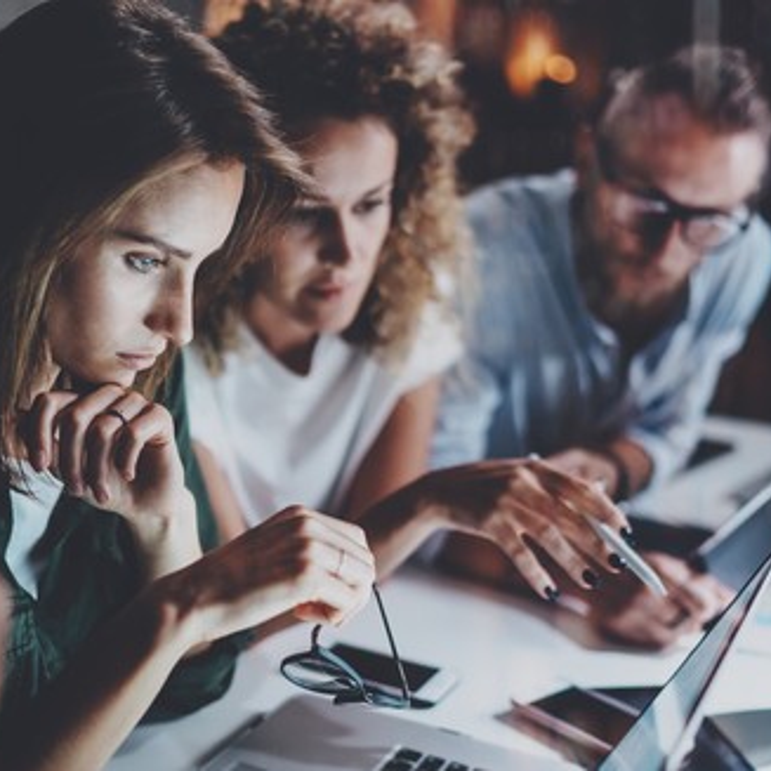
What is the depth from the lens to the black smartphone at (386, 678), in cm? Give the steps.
Opposite edges: (329, 650), (454, 687)
True size across the view ≈ 14.0 cm
Size in pixels = √((454 − 329)² + (687 − 650)²) = 130 px
Focal length ≈ 1190 px
Depth = focal length × true size ÷ size in pixels = 1190 × 14.0 ÷ 130 = 128.2 cm
